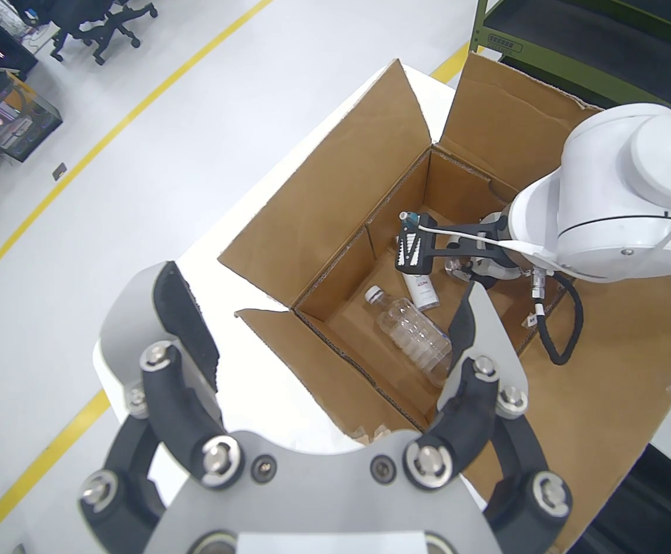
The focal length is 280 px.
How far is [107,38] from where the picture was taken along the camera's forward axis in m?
1.949

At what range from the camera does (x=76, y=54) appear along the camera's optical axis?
7.164 feet

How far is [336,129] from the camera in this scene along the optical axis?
30.0 centimetres

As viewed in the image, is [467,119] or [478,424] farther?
[467,119]

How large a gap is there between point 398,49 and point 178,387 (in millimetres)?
1948

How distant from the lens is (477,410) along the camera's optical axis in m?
0.075

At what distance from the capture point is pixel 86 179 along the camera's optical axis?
1.683 metres

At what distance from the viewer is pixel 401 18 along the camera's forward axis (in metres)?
1.550

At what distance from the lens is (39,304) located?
1.480 m

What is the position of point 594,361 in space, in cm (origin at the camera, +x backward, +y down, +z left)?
(-25.7, 8.0, -24.4)

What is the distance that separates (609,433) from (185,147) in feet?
6.471

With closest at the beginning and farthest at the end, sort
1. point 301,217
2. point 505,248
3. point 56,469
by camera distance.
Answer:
point 505,248
point 301,217
point 56,469

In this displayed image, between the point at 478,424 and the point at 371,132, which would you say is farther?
the point at 371,132

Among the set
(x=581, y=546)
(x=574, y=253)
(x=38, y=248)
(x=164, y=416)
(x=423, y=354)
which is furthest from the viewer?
(x=38, y=248)

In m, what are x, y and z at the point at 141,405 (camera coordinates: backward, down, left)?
(-0.076, 0.036, 0.055)

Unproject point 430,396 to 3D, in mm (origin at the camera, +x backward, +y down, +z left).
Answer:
(-450, 189, -151)

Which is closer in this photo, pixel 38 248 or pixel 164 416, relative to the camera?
pixel 164 416

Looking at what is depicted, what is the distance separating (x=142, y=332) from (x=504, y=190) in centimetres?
41.5

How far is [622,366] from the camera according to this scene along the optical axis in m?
0.243

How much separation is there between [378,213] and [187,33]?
2.586 m

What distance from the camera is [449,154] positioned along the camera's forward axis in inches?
15.04

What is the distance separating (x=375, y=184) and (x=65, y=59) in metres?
3.656

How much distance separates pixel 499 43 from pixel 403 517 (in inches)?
46.43
